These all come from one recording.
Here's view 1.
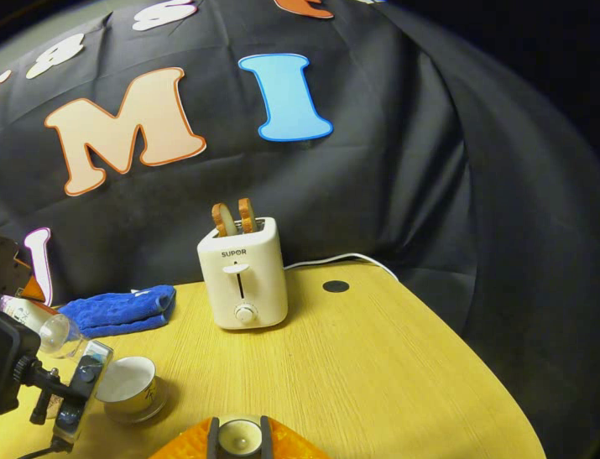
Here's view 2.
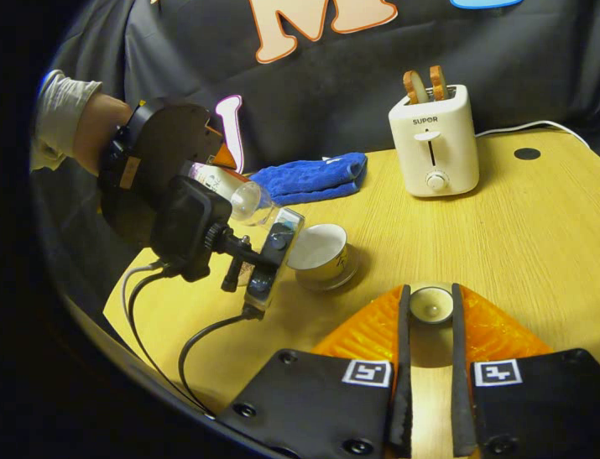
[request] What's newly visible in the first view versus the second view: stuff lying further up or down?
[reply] Up
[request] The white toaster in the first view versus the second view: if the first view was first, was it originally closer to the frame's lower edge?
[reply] Yes
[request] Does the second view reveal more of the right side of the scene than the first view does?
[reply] No
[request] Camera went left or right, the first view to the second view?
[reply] Left
